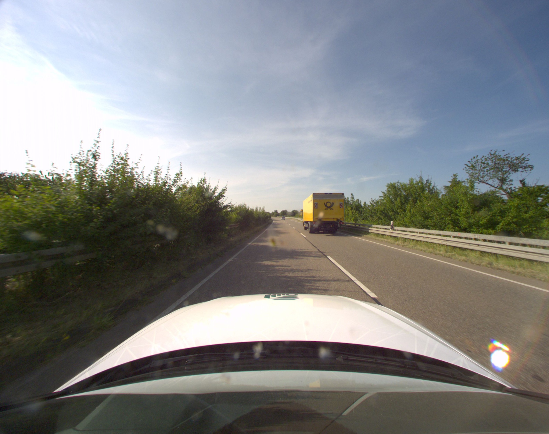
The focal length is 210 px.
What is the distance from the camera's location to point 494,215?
40.6ft

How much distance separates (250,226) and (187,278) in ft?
60.1

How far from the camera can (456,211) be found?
465 inches

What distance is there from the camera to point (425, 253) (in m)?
8.45

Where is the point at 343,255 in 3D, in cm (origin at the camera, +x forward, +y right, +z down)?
(800, 254, 154)

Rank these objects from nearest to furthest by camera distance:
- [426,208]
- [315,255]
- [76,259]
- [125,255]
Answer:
[76,259]
[125,255]
[315,255]
[426,208]

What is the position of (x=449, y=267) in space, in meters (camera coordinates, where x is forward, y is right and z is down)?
(6.09, 5.06, 1.52)

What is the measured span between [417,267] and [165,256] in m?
7.57

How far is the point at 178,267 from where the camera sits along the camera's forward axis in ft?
18.5

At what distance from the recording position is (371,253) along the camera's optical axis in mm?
8417

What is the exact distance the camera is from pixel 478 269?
5.89m

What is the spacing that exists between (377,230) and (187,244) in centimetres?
1219

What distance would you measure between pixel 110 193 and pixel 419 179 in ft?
70.0

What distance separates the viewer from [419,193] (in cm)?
1852

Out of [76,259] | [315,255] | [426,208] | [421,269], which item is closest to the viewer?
[76,259]

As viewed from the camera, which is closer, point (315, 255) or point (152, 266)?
point (152, 266)

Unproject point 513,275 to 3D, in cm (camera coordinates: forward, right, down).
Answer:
(524, 599, 150)

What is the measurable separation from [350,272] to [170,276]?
15.1 feet

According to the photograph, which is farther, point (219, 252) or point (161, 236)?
point (219, 252)

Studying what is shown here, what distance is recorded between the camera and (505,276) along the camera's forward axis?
5.19m

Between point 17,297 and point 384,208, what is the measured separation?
2266 cm

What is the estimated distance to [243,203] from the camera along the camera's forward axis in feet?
73.5

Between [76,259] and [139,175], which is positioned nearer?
[76,259]
